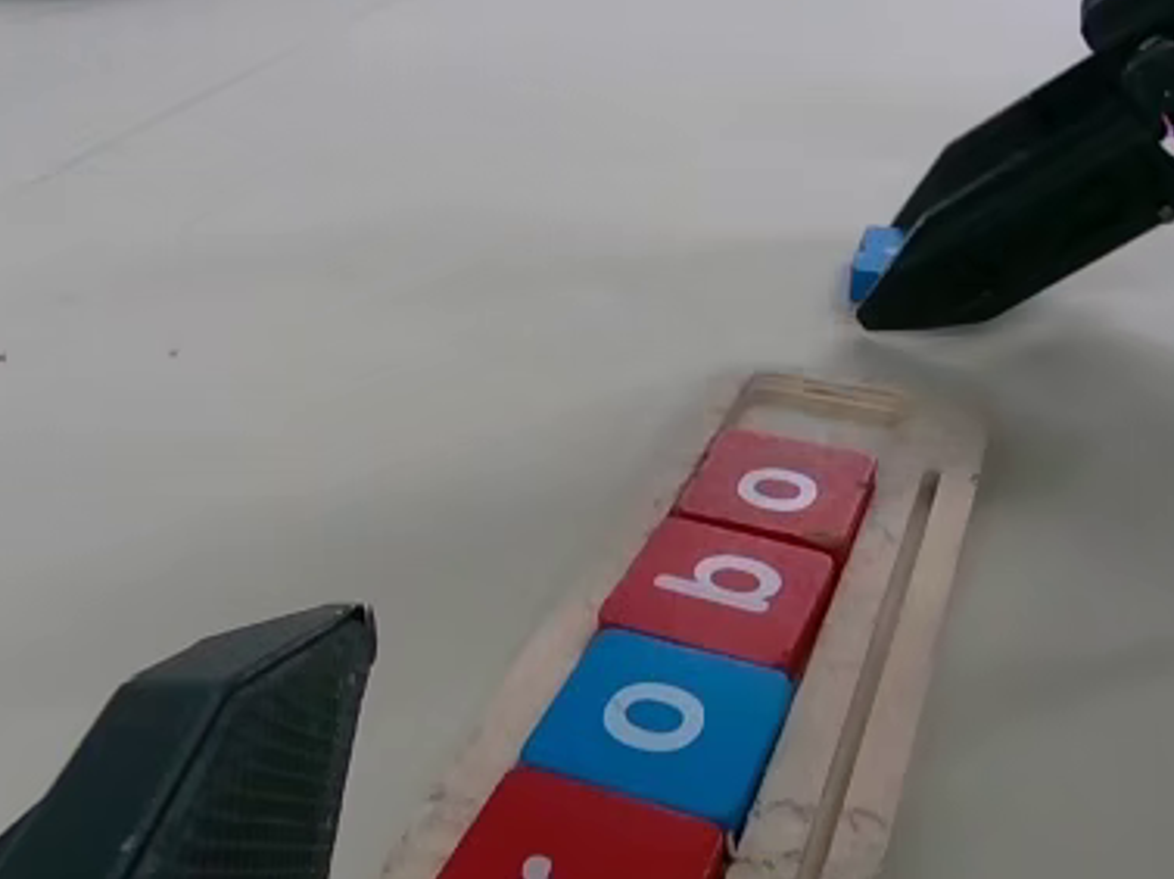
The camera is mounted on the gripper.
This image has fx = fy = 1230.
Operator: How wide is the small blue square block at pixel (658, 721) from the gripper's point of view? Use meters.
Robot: Probably around 0.034 m.
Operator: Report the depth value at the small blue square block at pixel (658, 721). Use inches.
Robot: The depth is 7.3 in.
